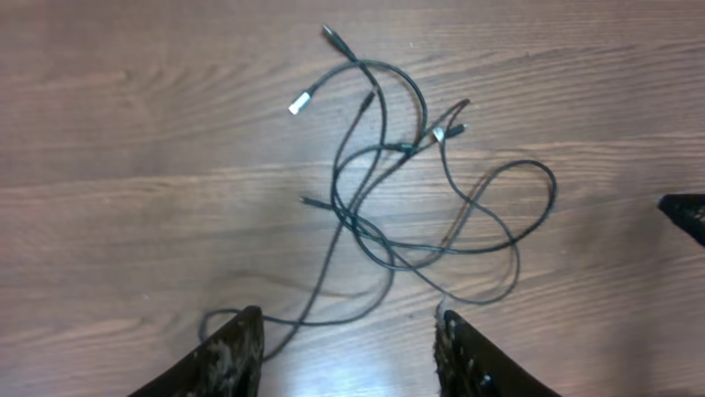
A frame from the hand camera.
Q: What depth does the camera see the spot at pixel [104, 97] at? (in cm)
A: about 40.4 centimetres
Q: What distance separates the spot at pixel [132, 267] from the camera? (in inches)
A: about 16.2 inches
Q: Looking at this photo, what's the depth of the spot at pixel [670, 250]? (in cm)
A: about 47.9 centimetres
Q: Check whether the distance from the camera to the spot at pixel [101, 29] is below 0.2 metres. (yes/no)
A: no
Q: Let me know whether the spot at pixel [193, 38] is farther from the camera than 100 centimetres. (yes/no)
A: no
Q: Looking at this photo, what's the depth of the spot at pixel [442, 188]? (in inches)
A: about 17.6 inches
